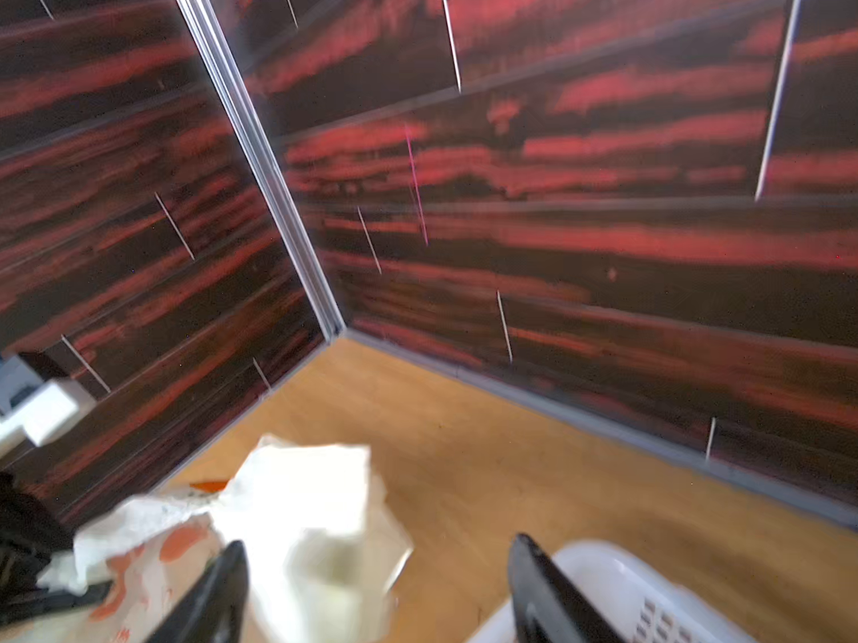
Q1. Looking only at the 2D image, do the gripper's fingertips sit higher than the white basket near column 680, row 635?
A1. yes

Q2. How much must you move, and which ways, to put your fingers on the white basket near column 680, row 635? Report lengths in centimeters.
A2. 19.5 centimetres right, 17.9 centimetres down, 7.3 centimetres forward

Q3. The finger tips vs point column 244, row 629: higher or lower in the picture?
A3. higher

